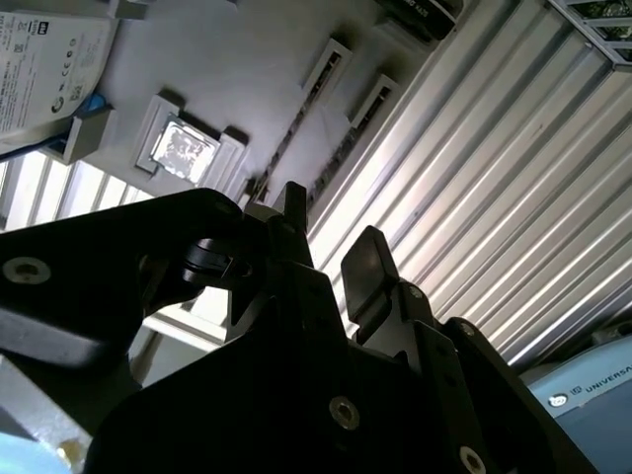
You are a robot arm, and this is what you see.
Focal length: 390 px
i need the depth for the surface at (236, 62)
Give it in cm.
roughly 24.3 cm
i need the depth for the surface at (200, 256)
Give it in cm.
roughly 9.8 cm
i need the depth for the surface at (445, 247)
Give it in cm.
roughly 31.9 cm
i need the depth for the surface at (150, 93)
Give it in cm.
roughly 25.1 cm
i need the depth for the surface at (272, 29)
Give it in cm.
roughly 23.5 cm
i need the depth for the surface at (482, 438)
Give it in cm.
roughly 6.9 cm
